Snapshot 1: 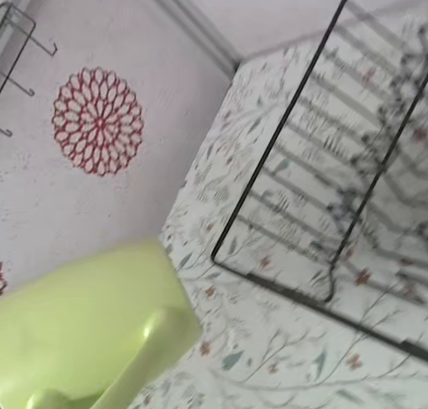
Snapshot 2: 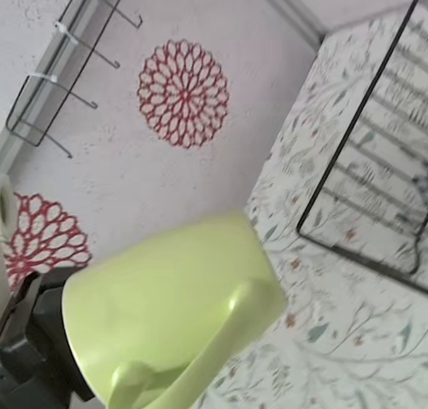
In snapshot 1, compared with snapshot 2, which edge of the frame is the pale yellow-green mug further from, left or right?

right

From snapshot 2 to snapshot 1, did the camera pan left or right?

right

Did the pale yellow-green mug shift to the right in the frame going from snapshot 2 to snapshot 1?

no

